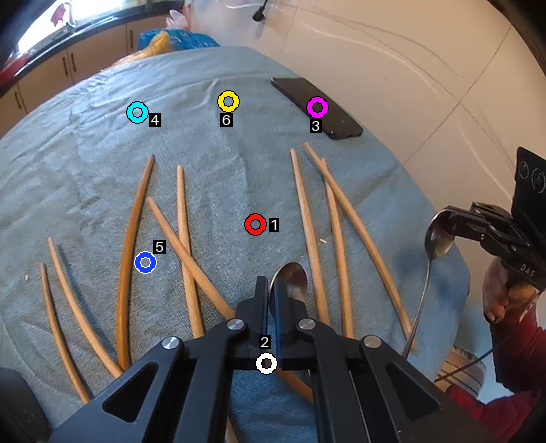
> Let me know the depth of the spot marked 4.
Approx. 18.9 centimeters.
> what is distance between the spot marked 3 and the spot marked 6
Approx. 13.1 centimeters.
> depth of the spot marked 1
Approx. 16.2 centimeters.
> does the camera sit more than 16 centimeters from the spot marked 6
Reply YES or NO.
YES.
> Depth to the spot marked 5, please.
Approx. 12.6 centimeters.
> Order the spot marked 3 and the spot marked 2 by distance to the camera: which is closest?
The spot marked 2.
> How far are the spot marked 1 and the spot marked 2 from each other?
Approx. 10.3 centimeters.
